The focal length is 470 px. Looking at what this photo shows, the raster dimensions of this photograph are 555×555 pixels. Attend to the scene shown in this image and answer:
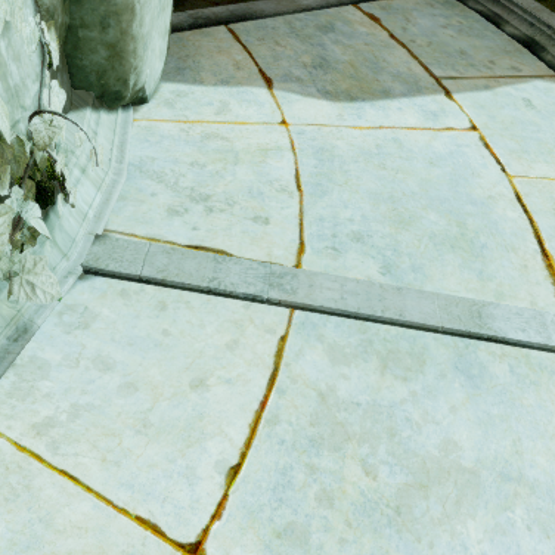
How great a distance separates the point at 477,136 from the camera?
360 centimetres

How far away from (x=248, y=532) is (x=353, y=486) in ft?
1.43

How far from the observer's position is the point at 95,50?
8.39 ft

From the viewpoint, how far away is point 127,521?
1.49m

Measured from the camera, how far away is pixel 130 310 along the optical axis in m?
2.07

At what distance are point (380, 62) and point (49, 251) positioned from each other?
3167 mm

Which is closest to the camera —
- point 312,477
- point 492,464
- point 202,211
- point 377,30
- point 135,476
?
point 135,476

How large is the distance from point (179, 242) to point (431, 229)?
144cm

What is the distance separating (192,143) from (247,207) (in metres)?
0.63

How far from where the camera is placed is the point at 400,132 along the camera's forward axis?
3.46 m

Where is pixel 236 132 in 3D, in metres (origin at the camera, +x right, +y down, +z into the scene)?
(-0.27, -0.91, 3.12)

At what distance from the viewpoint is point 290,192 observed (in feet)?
9.23

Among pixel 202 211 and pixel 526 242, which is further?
pixel 526 242

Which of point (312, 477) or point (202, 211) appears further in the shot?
point (202, 211)

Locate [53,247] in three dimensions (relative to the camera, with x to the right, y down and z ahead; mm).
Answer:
(-1023, -130, 2111)

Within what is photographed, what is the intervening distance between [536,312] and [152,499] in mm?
2047

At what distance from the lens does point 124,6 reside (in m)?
2.38

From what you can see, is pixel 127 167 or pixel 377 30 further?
pixel 377 30

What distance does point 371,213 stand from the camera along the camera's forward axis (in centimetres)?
282

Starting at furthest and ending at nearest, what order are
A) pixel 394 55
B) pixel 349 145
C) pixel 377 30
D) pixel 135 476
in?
pixel 377 30 → pixel 394 55 → pixel 349 145 → pixel 135 476

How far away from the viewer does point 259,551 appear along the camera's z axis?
1512mm

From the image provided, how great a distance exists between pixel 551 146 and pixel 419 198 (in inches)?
54.2

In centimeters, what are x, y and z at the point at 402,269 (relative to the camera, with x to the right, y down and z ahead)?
(65, -3, 256)
